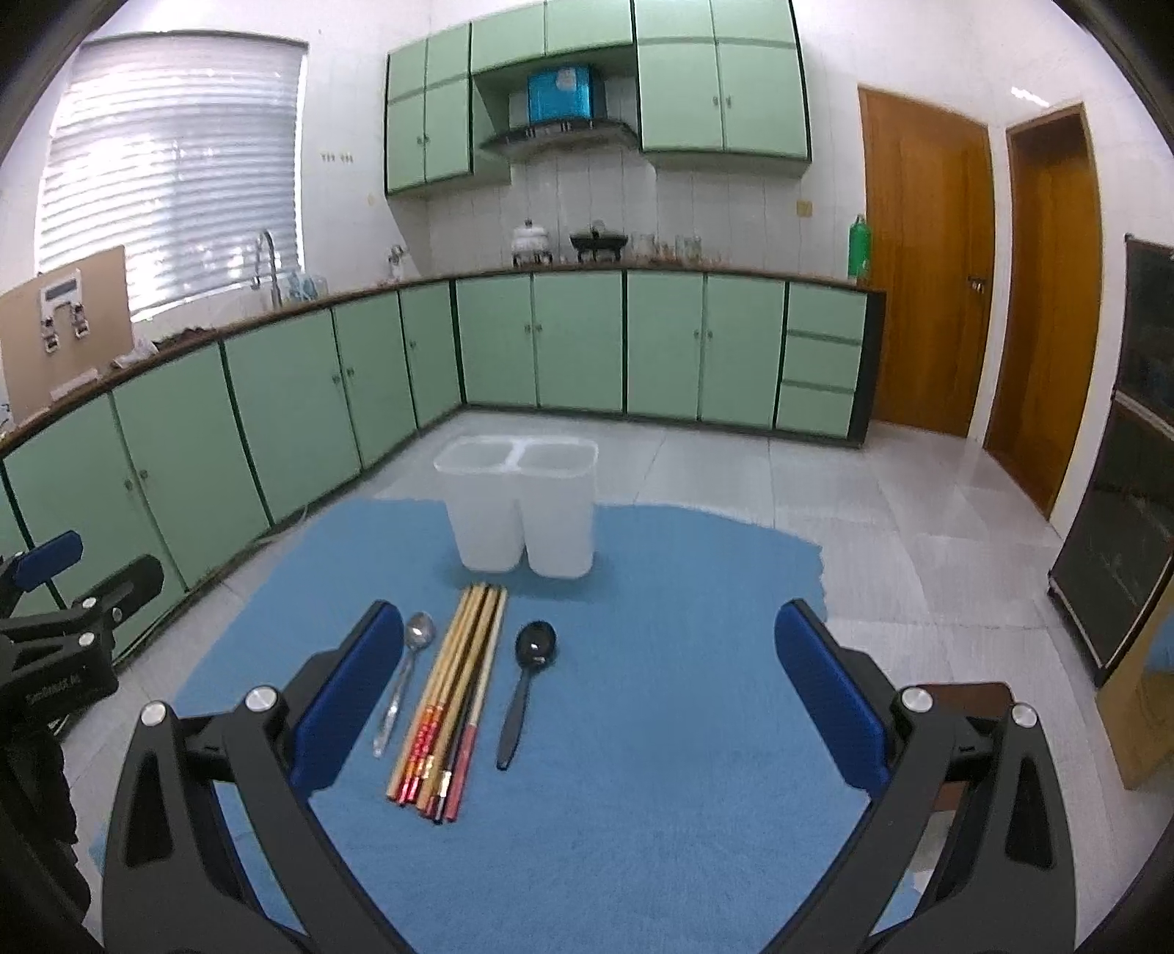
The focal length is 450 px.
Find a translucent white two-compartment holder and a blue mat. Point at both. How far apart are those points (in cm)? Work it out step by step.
Translucent white two-compartment holder: pixel (522, 514), depth ≈ 42.4 cm
Blue mat: pixel (646, 733), depth ≈ 28.8 cm
Offset in the image plane ≈ 18.4 cm
Depth offset = 42.4 - 28.8 = 13.6 cm
Distance = sqrt(offset in the image plane^2 + depth offset^2) = sqrt(18.4^2 + 13.6^2) = 22.9 cm
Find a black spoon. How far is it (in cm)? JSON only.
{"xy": [535, 645], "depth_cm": 35.9}
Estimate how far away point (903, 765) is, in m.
0.05
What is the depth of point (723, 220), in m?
2.08
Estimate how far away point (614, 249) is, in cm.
210.5
